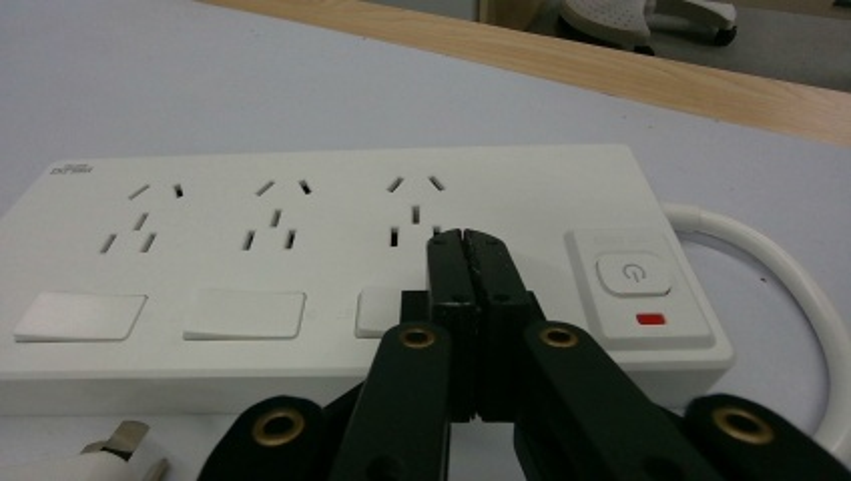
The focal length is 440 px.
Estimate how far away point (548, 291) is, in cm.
11.5
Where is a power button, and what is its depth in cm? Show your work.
Location: (633, 275)
Opposite edges: (599, 274), (667, 274)
Size in pixels = 667 - 599 = 68 px
True size ≈ 1.8 cm
Depth = focal length × true size / size in pixels = 440 × 1.8 / 68 = 11.6 cm
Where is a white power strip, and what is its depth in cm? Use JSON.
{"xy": [207, 273], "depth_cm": 12.3}
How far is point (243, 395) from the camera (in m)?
0.112
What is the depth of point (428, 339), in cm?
7.0
